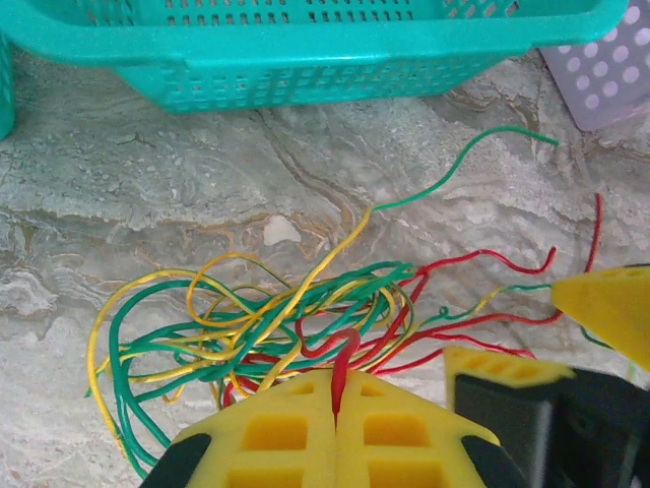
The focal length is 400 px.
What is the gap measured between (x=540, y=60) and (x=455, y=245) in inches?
6.60

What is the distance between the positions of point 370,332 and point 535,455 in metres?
0.117

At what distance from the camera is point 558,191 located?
278 mm

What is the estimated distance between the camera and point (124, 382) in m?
0.194

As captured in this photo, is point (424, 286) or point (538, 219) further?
point (538, 219)

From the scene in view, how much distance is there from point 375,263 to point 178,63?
14.9 cm

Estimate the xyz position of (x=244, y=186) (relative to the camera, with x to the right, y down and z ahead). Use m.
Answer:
(-0.051, -0.034, 0.237)

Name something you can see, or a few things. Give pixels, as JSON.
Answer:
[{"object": "cables", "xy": [254, 325]}]

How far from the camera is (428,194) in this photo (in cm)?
25.8

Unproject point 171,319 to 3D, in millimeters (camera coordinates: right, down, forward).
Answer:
(-86, 40, 214)

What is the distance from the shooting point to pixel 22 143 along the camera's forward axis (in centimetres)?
21.8

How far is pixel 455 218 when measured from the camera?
0.849 feet

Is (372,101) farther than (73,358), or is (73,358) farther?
(372,101)

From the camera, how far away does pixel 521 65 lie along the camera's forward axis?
0.295 m

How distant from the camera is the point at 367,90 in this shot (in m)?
0.236

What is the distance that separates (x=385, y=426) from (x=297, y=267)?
165mm

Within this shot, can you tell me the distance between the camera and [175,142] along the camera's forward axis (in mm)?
234

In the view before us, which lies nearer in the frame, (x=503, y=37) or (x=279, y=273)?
(x=503, y=37)
